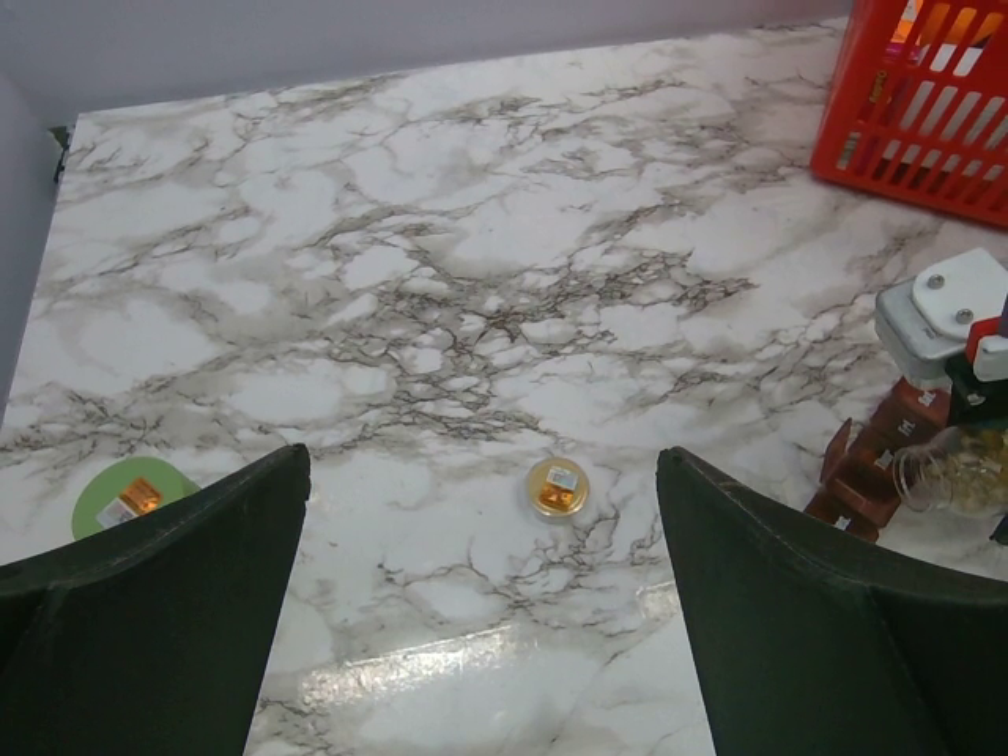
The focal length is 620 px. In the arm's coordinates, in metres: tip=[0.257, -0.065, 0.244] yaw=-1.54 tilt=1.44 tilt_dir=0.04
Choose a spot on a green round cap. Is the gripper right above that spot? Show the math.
Green round cap: pixel (126, 496)
Where the gripper would land: (504, 638)
Gap right in the picture ≈ -0.169 m
Gap up in the picture ≈ 0.041 m
Picture right, in the arm's axes = (cos(yaw), sin(yaw)) = (cos(-1.54), sin(-1.54)) = (0.031, -1.000)
Picture up, in the arm's axes = (-sin(yaw), cos(yaw)) = (1.000, 0.031)
Move = gap right × picture right + gap up × picture up = -0.169 × (0.031, -1.000) + 0.041 × (1.000, 0.031) = (0.036, 0.170) m
Goal = tip + move = (0.257, -0.065) + (0.036, 0.170) = (0.293, 0.105) m
Distance to move = √(0.036² + 0.170²) = 0.174 m
Lined up (within 0.02 m)? 0.174 ≥ 0.02, so no
